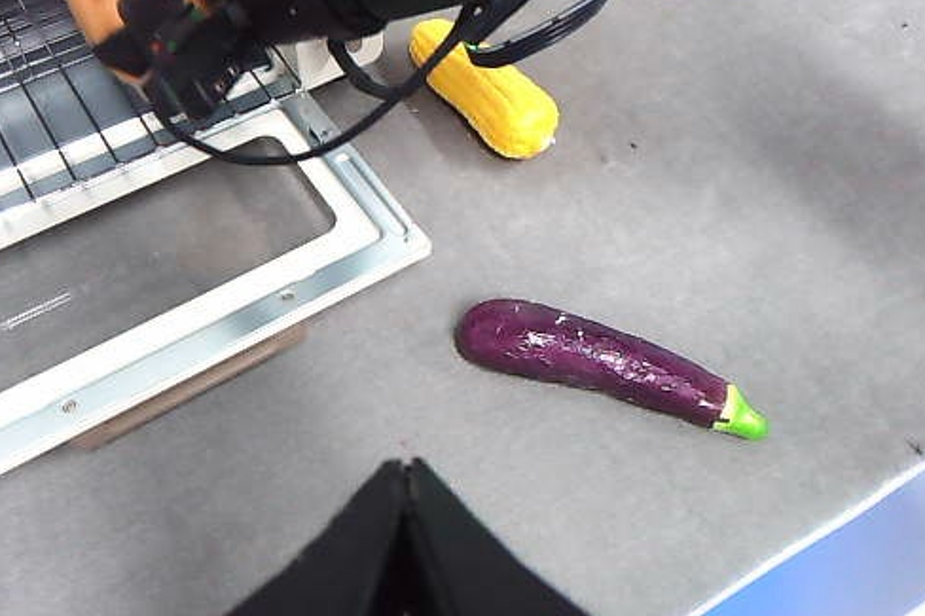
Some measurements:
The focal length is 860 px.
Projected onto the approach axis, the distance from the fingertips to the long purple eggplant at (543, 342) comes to 32.4 centimeters.
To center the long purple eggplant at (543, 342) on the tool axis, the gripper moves 7.5 centimeters to the right and 10.5 centimeters down.
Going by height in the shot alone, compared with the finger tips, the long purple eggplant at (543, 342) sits higher.
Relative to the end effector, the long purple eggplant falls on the right.
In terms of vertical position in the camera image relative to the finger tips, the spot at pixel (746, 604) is further down.
